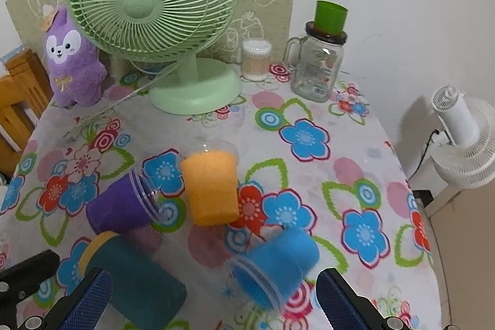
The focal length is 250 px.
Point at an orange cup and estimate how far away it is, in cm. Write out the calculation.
Location: (209, 168)
Edge pixels: (184, 184), (237, 182)
Size in the image = √((237 − 184)² + (184 − 182)²) = 53 px
True size ≈ 5.9 cm
Distance from the camera = focal length × true size ÷ size in the image = 250 × 5.9 ÷ 53 = 27.8 cm
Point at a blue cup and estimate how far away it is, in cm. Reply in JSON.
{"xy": [270, 271], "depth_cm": 20.3}
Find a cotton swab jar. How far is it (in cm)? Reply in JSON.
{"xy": [256, 50], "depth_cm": 38.8}
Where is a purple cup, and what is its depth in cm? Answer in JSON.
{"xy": [127, 206], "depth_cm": 25.4}
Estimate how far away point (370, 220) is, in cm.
29.3
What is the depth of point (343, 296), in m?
0.084
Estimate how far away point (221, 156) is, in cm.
27.2
